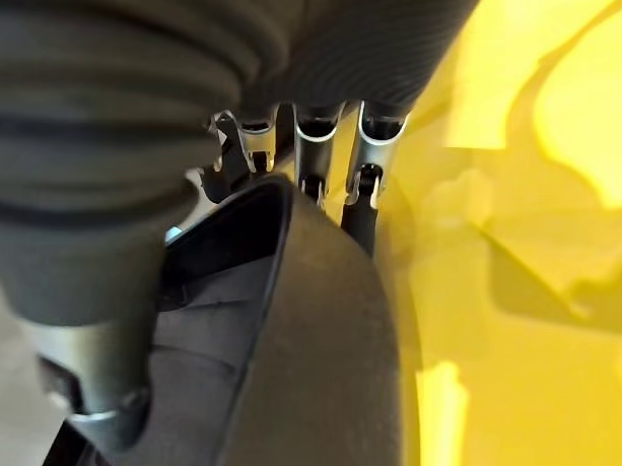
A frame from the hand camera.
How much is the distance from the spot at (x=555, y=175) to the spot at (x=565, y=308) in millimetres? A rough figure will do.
My estimate is 62 mm.
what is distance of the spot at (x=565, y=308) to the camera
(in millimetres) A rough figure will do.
Maybe 141 mm.
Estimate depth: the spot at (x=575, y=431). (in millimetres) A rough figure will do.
Roughly 125 mm.
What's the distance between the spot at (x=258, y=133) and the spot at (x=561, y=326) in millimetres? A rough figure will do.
About 160 mm, straight-line.
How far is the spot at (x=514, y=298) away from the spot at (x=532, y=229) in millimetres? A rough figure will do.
I'd say 34 mm.
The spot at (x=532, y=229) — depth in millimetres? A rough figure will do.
159 mm, roughly.
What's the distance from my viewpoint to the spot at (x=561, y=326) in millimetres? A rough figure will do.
It's 140 mm away.
